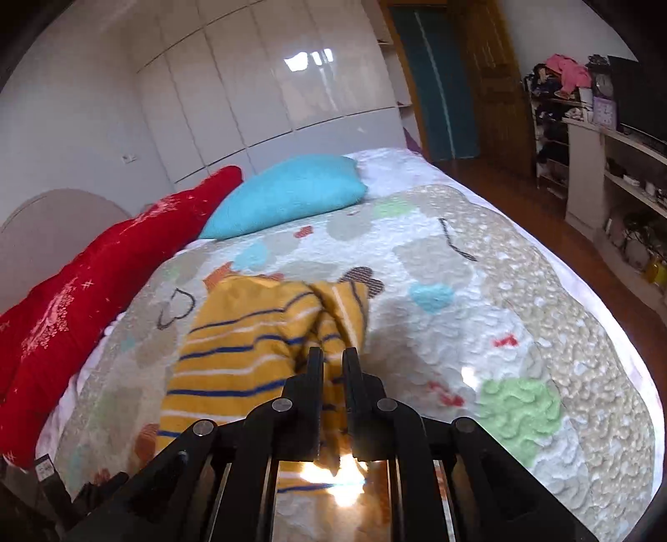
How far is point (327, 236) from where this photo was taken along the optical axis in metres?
0.48

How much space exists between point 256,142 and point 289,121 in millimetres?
337

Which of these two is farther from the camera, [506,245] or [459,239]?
[459,239]

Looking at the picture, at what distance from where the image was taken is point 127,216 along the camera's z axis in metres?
1.44

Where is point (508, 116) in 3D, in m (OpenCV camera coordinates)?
(1.708, -1.630, 1.575)

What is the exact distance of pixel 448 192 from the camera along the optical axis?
48.9cm

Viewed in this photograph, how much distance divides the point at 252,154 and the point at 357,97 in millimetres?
981

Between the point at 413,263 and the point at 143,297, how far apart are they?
644 millimetres

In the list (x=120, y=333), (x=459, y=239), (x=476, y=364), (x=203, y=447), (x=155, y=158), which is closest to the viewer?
(x=203, y=447)

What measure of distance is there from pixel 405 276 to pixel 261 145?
2011 mm

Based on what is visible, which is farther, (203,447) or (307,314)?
(307,314)

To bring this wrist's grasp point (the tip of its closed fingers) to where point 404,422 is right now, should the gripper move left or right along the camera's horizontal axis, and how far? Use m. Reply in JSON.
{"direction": "right", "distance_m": 0.021}

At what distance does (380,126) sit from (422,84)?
1.22m

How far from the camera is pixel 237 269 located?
50.4cm

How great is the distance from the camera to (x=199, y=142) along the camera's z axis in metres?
1.79

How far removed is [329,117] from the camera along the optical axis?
1684 millimetres

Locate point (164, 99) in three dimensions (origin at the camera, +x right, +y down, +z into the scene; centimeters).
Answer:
(-148.1, -169.4, 146.5)

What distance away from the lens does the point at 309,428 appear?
69mm

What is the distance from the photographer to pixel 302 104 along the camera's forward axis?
1.61 meters

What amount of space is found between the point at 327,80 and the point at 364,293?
1.98 meters

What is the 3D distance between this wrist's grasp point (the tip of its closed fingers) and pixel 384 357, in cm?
13.1

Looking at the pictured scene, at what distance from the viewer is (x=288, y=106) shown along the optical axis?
1624 millimetres

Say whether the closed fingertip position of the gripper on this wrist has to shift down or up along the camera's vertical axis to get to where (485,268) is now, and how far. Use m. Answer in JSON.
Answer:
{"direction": "up", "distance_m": 0.060}

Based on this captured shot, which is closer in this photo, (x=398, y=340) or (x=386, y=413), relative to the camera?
(x=386, y=413)

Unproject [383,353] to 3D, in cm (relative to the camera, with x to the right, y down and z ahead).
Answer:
(5.4, 6.7, 24.8)

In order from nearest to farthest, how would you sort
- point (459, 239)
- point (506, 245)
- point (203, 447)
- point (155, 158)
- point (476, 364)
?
point (203, 447) < point (476, 364) < point (506, 245) < point (459, 239) < point (155, 158)

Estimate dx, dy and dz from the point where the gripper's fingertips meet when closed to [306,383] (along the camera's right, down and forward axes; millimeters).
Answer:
(-10, -1, -40)
